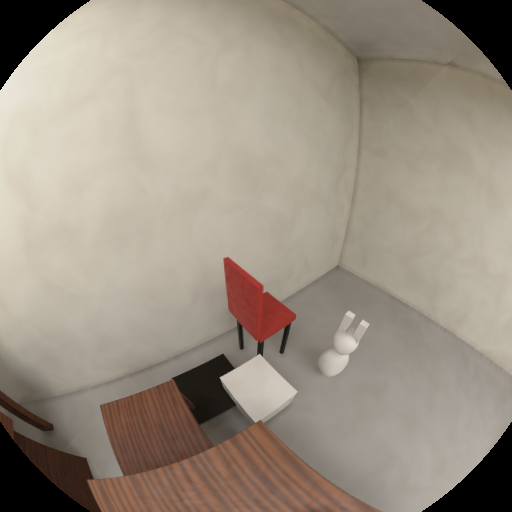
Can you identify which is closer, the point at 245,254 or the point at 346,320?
the point at 346,320

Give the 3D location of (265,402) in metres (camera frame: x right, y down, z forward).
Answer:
(0.051, 0.794, 0.774)

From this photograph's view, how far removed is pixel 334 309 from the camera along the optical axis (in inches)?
71.13

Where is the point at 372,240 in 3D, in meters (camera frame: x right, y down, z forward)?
(1.480, -0.197, 2.006)

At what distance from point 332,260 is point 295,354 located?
57.51 inches

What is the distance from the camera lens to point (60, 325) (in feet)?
1.95

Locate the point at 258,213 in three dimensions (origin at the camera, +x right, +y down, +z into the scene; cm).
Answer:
(1.7, -29.3, 124.3)

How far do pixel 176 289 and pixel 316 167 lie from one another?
1464mm

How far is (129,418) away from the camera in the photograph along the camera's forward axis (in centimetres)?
43.6

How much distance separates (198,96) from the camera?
65.5cm

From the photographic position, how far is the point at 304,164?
1313 millimetres

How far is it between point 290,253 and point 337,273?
1124mm

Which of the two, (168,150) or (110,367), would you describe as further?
(110,367)

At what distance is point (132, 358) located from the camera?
3.366ft

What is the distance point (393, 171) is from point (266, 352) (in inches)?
89.78

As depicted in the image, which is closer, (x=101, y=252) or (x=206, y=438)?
(x=206, y=438)

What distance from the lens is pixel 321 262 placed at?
217.4cm

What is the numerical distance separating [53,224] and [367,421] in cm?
221.8

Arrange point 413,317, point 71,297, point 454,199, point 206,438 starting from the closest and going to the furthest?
1. point 206,438
2. point 71,297
3. point 454,199
4. point 413,317

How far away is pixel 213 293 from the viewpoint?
1.29m

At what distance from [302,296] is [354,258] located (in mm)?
988

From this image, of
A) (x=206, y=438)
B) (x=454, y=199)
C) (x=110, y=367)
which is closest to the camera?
(x=206, y=438)

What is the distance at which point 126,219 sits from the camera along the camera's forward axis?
73.1cm
